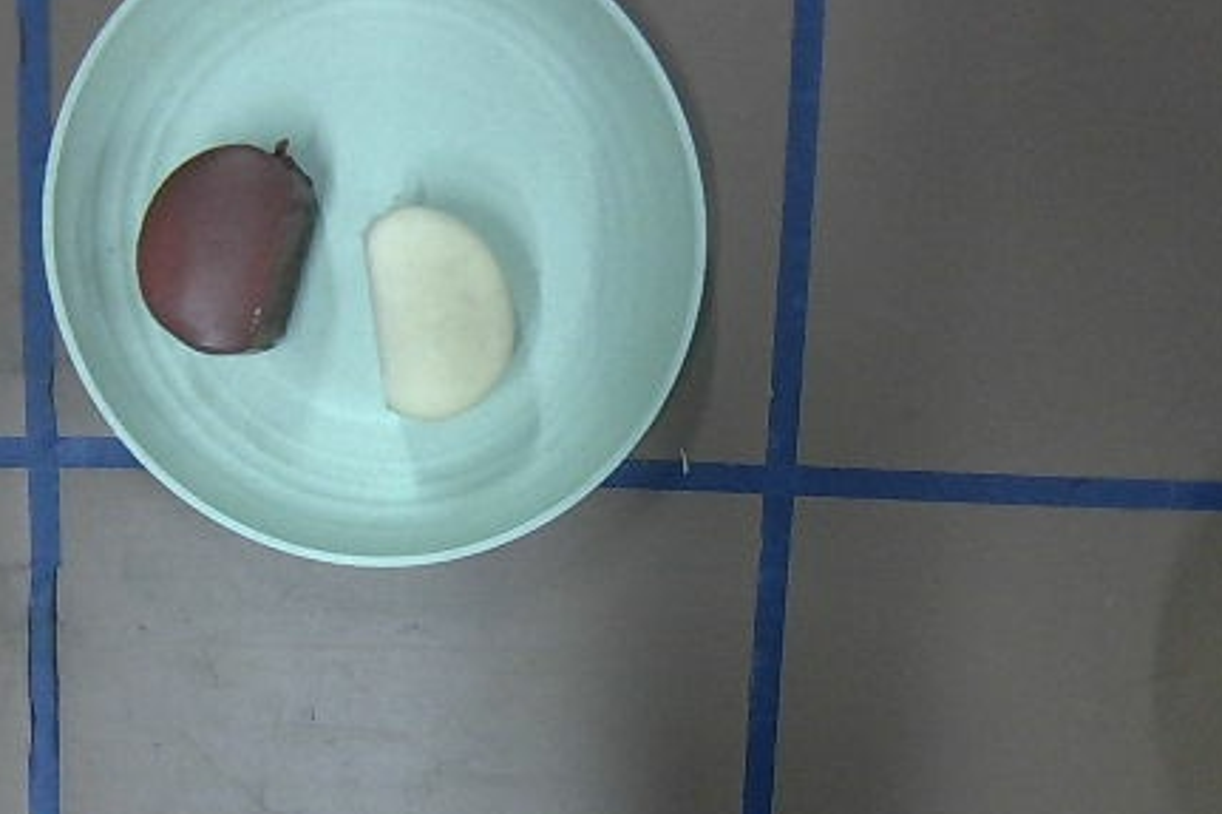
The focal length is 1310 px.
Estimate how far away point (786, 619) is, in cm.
44.1
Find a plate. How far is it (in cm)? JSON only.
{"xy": [435, 58], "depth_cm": 41.1}
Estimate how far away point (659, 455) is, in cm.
43.3
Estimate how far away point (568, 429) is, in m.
0.421
